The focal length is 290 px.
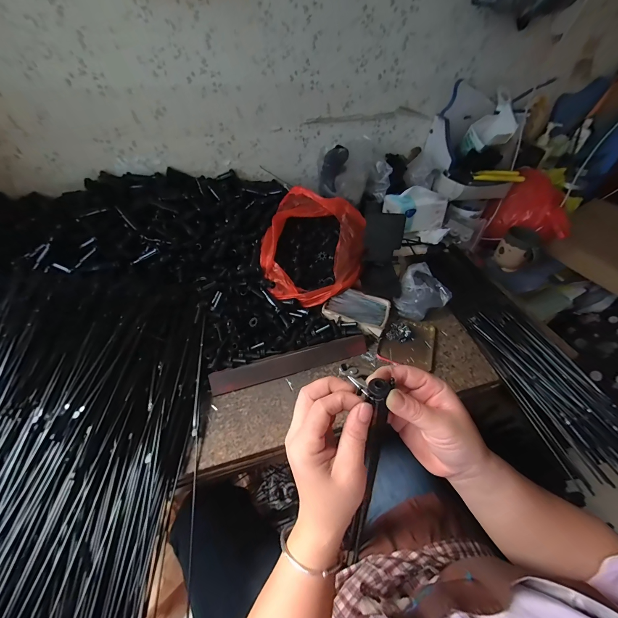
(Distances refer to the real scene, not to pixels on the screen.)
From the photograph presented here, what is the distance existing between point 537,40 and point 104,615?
130.7 cm

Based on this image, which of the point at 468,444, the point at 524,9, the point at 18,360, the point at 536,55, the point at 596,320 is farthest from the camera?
the point at 596,320

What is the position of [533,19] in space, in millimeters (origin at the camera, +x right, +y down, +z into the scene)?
(517, -668, 661)

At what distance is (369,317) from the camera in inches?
22.78

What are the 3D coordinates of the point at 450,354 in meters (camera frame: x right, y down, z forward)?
(0.274, 0.088, 0.555)

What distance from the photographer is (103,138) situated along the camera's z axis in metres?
0.636

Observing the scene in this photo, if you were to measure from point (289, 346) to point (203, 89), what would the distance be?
588 mm

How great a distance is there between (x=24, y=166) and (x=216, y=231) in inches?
17.25

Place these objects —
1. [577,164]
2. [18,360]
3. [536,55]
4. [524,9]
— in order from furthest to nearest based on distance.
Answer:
[577,164] > [536,55] > [524,9] > [18,360]

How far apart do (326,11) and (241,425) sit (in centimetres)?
81.9

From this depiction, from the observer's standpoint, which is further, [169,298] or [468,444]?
[169,298]

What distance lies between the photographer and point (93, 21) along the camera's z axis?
0.511m

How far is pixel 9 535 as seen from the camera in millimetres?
306

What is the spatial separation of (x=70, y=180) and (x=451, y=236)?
96.1 centimetres

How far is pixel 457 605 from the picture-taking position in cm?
21.3

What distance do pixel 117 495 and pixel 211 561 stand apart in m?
0.227

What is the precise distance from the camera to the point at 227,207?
71.3 cm

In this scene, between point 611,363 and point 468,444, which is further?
point 611,363

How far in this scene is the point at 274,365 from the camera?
20.08 inches

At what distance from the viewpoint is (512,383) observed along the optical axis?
513mm

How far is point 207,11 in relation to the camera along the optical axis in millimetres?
542

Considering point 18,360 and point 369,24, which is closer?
point 18,360

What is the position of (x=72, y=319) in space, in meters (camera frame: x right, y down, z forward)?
(-0.371, 0.016, 0.450)
